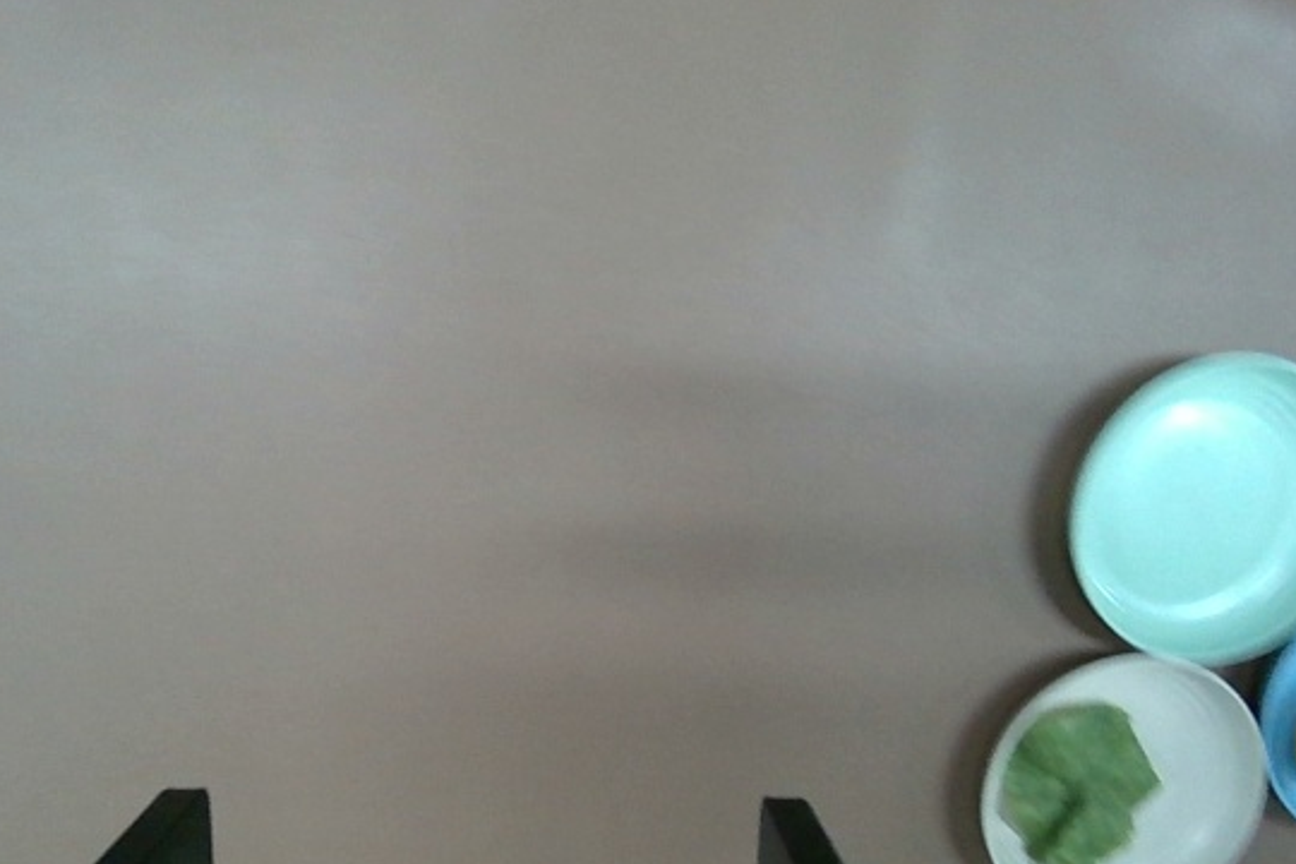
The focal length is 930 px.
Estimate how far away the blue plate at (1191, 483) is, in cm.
61.5
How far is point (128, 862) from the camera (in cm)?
12.9
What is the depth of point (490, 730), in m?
0.599
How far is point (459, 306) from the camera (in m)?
0.549
